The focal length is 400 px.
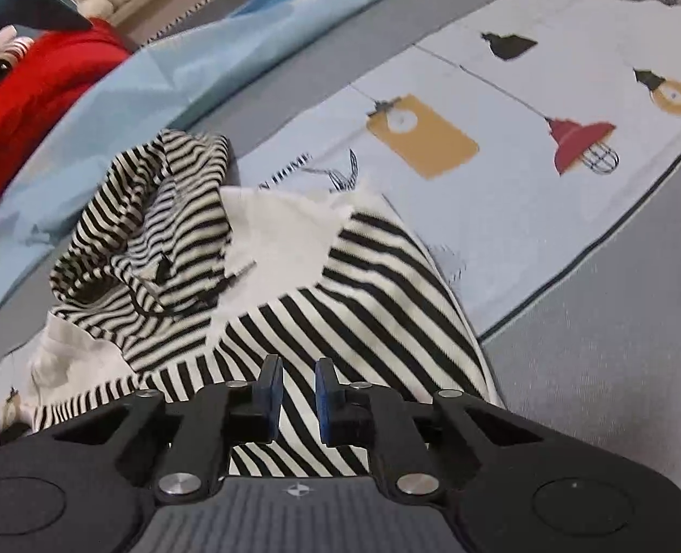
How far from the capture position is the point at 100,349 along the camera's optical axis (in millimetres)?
357

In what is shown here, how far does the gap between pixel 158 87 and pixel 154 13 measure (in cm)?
60.3

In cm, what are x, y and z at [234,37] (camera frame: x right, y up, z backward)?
(-15.5, 36.9, -53.1)

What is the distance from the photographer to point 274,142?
16.82 inches

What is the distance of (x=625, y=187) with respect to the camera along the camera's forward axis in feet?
0.809

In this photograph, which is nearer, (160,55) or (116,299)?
(116,299)

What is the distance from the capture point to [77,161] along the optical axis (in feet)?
1.744

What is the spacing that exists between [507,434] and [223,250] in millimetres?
319

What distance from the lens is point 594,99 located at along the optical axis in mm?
291

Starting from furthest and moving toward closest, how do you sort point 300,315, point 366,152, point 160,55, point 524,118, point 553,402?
point 160,55
point 366,152
point 524,118
point 300,315
point 553,402

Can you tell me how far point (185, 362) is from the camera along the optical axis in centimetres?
30.5

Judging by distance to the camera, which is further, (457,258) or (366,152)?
(366,152)

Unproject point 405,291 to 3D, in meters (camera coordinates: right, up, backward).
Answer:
(0.040, -0.009, -0.251)

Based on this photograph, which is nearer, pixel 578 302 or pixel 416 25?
pixel 578 302

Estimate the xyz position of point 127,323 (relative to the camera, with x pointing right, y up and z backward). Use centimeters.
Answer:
(-20.6, -4.7, -35.5)

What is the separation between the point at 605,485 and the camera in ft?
0.170

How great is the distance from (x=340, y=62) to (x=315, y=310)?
13.81 inches

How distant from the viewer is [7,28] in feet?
1.638

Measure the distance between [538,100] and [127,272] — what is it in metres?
0.435

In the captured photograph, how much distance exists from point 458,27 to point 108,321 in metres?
0.518

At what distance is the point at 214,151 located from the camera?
0.419m

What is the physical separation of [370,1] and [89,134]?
0.482m

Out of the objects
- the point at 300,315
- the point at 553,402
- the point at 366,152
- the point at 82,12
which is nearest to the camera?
the point at 553,402
